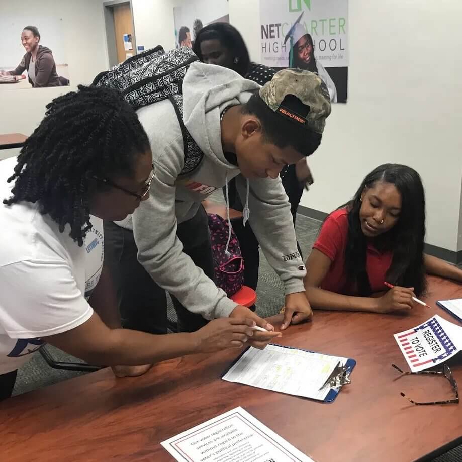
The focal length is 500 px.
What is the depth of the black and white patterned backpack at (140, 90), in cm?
124.4
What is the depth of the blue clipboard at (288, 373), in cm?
120.0
